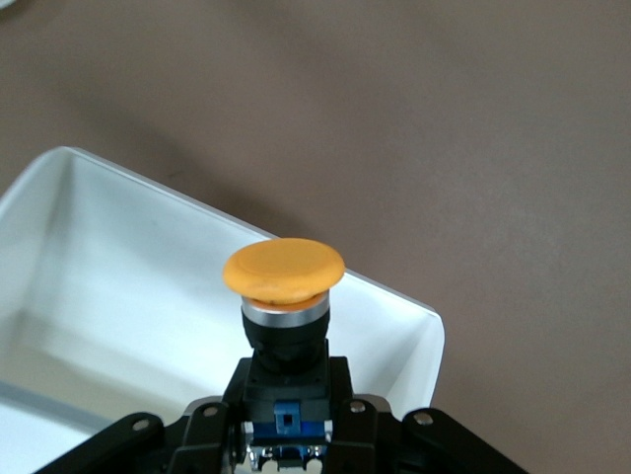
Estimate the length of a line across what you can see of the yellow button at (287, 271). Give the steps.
Actual size ≈ 3.8 cm
Edges: (224, 271), (343, 271)
Size in the image = 343 - 224 = 119 px
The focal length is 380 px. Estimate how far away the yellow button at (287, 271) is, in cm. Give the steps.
Distance from the camera = focal length · actual size / size in the image = 380 · 3.8 / 119 = 12.1 cm
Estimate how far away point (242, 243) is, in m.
0.244
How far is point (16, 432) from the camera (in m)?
0.219
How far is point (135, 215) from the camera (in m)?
0.239
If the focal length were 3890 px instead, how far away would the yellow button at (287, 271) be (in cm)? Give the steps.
Distance from the camera = focal length · actual size / size in the image = 3890 · 3.8 / 119 = 124.2 cm
